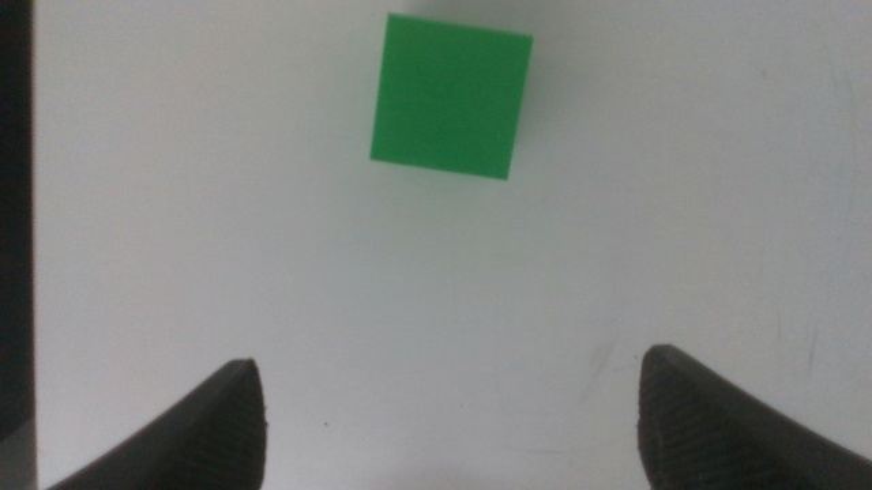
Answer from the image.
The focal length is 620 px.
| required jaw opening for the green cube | 0.047 m |
